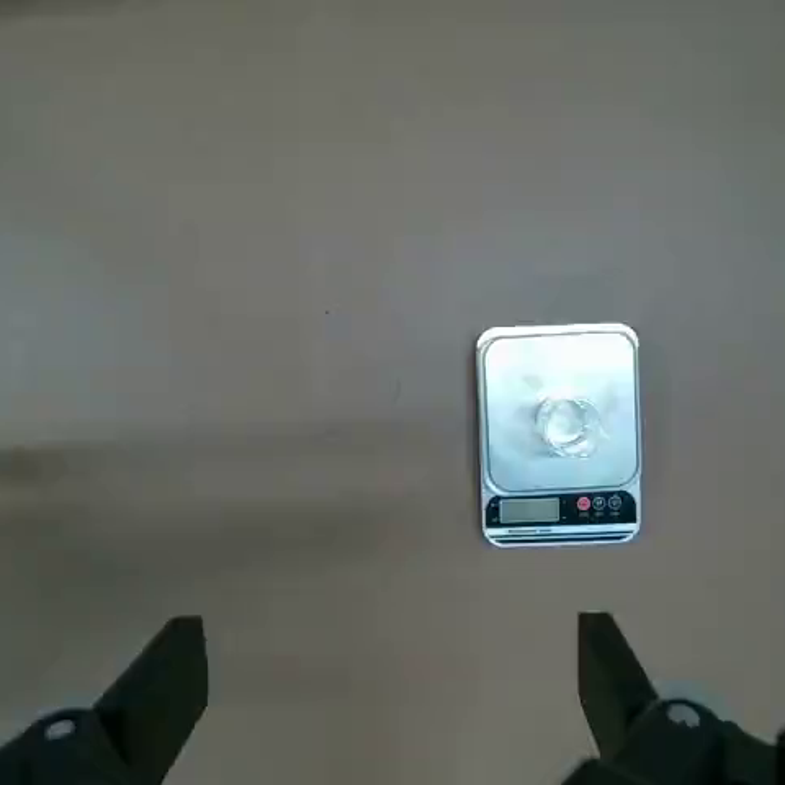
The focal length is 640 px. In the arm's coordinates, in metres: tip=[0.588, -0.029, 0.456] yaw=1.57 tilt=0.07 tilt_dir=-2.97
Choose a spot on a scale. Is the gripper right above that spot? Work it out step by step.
Scale: at (515, 465)
Where the gripper would land: (430, 431)
Error right in the image ≈ 0.078 m
Error up in the image ≈ -0.029 m
Image right, in the arm's axes = (cos(yaw), sin(yaw)) = (cos(1.57), sin(1.57)) = (0.001, 1.000)
Image up, in the arm's axes = (-sin(yaw), cos(yaw)) = (-1.000, 0.001)
Move = error right * image right + error up * image up = 0.078 * (0.001, 1.000) + (-0.029) * (-1.000, 0.001) = (0.029, 0.078) m
Goal = tip + move = (0.588, -0.029) + (0.029, 0.078) = (0.617, 0.049) m
Distance to move = sqrt(0.029^2 + 0.078^2) = 0.083 m
Lined up (within 0.02 m)? 0.083 >= 0.02, so no
